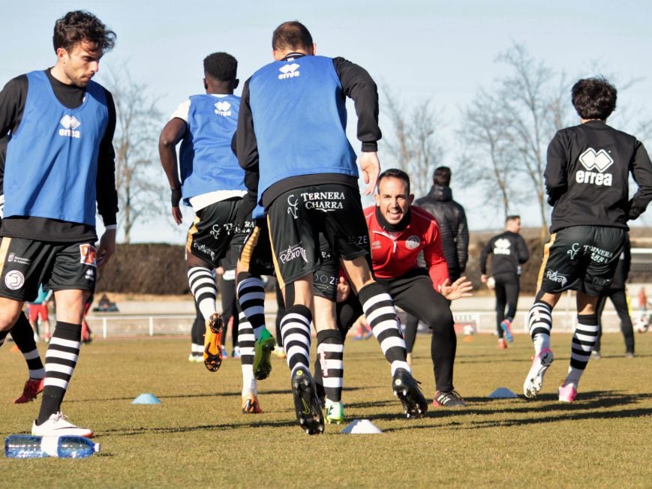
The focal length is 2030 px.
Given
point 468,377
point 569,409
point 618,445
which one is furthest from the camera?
point 468,377

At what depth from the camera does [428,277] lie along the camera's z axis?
15.8 m

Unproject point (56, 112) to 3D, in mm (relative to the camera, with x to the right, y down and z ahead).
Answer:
(-1456, -716, 11001)

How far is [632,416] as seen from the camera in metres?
13.2

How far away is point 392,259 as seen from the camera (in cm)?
1543

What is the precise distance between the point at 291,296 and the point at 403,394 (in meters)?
1.21

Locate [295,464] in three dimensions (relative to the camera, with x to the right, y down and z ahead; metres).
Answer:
(-0.13, 0.98, 9.09)

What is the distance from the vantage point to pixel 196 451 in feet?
33.2

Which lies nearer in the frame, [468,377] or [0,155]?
[0,155]

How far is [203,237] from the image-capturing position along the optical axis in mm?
15829

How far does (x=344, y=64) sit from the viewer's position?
37.0 feet

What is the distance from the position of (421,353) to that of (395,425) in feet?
70.1

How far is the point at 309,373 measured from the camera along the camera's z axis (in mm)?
10164

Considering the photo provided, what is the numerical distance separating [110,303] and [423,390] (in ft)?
202

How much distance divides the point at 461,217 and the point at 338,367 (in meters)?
13.3

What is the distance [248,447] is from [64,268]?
1437mm

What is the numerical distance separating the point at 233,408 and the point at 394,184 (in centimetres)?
214

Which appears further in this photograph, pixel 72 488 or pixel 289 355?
pixel 289 355

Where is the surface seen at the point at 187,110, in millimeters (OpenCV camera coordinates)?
(-1070, -1038, 15774)

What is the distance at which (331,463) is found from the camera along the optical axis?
910 centimetres

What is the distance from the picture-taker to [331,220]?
35.8 feet

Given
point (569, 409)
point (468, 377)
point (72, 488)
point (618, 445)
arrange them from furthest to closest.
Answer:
point (468, 377)
point (569, 409)
point (618, 445)
point (72, 488)
